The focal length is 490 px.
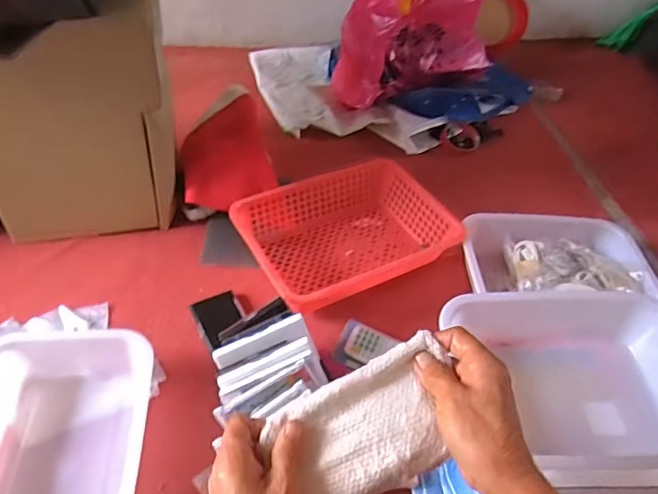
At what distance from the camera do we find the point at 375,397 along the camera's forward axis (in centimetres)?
36.9

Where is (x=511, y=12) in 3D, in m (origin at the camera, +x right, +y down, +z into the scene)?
(0.472, -0.607, 1.310)

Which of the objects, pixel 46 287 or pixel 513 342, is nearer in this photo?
pixel 513 342

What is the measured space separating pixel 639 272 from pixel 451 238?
11.51 inches

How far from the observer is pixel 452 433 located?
32.8 centimetres

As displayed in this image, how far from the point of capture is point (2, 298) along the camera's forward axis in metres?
0.737

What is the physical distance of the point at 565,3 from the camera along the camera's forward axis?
1.492m

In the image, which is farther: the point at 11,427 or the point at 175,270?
the point at 175,270

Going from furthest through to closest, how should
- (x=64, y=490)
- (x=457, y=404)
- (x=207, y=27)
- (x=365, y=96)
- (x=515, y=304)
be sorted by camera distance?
1. (x=207, y=27)
2. (x=365, y=96)
3. (x=515, y=304)
4. (x=64, y=490)
5. (x=457, y=404)

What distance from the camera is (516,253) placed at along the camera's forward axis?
0.823 m

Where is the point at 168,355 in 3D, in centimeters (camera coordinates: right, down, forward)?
(-22.7, 15.3, 68.3)

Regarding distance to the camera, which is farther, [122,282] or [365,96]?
[365,96]

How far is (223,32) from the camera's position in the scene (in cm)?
128.6

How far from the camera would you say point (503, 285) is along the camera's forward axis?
0.813m

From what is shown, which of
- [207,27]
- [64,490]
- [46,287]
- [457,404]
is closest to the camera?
[457,404]

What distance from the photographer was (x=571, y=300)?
0.675m

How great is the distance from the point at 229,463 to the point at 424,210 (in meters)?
0.616

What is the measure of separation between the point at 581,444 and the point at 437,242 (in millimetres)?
374

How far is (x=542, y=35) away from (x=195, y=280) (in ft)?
4.514

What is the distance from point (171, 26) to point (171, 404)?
97.8 cm

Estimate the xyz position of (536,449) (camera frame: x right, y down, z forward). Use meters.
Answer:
(0.254, 0.249, 0.598)

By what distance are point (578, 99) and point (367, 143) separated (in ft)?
3.033

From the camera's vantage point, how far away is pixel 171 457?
591 millimetres
